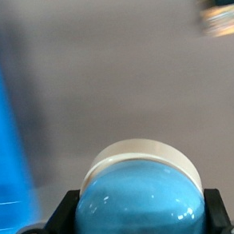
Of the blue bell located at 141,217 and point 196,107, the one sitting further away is point 196,107.
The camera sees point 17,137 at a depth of 14 inches.
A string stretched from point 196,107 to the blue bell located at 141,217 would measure 8 inches.
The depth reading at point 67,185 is 14 inches.
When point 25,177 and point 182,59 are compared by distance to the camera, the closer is point 182,59.
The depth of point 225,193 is 14 inches.
